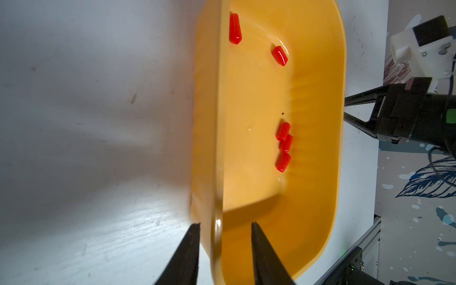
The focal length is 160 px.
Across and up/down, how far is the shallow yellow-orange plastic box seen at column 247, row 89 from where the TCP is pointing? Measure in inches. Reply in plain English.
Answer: 0.9 inches to the right and 2.2 inches up, then it's aligned.
